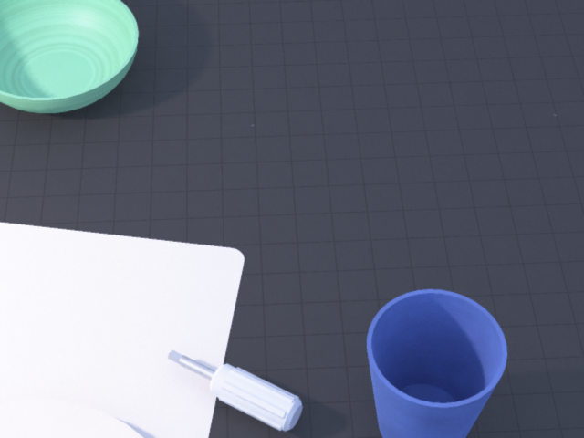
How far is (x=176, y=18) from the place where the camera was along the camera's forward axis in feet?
3.626

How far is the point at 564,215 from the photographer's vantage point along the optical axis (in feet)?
3.129

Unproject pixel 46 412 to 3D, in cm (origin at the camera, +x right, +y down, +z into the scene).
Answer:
(-17.3, 13.6, 81.8)

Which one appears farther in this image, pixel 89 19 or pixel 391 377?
pixel 89 19

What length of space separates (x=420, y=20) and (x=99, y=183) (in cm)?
35.1

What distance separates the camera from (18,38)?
1.066m

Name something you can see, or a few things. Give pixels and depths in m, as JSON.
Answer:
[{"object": "cup", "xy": [433, 363], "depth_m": 0.830}]

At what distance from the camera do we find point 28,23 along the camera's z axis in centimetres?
107.0

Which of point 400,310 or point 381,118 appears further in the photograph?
point 381,118

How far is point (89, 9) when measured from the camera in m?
1.071

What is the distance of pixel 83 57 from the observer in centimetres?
106.4

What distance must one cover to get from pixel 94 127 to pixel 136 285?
178 mm

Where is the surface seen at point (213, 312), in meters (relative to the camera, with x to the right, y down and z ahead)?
(-0.060, 0.072, 0.890)

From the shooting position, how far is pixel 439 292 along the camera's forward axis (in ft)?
2.568

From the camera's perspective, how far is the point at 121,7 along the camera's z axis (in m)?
1.046

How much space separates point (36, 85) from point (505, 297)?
17.90 inches

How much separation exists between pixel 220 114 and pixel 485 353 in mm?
359
